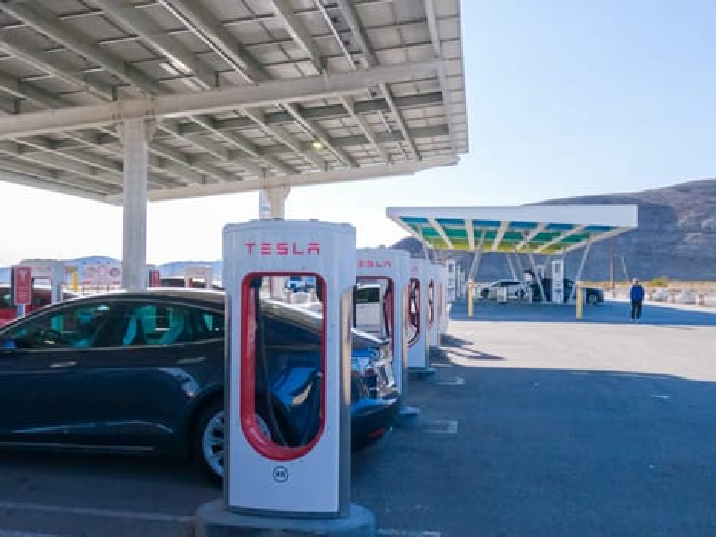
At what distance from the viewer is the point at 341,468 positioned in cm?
402

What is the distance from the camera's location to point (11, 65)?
13416 millimetres

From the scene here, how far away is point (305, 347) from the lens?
510cm

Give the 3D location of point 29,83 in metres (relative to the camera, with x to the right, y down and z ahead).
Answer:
(-6.93, -3.90, 14.57)

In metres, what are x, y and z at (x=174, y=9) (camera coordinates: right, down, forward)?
(-2.85, -4.01, 10.72)

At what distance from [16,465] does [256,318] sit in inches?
115

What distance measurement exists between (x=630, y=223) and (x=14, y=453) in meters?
26.2

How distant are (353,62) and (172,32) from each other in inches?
141

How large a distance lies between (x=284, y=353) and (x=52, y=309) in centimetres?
215

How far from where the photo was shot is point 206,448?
5.17 metres

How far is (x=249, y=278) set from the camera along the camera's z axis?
13.3 ft

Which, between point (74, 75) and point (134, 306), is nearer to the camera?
point (134, 306)

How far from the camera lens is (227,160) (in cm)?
2170

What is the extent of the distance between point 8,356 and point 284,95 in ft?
33.1

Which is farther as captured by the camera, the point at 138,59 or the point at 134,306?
the point at 138,59

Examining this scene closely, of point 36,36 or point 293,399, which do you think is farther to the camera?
point 36,36

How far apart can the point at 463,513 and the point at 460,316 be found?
22.5 meters

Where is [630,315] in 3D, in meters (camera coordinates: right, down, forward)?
(10.85, 1.86, 27.56)

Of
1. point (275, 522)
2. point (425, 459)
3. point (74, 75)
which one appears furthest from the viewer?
point (74, 75)

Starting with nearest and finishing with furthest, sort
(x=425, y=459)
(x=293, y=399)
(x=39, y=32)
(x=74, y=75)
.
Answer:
(x=293, y=399), (x=425, y=459), (x=39, y=32), (x=74, y=75)

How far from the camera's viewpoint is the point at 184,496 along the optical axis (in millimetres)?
4974

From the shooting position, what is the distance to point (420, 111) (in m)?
18.0

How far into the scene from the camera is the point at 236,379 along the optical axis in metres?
4.09
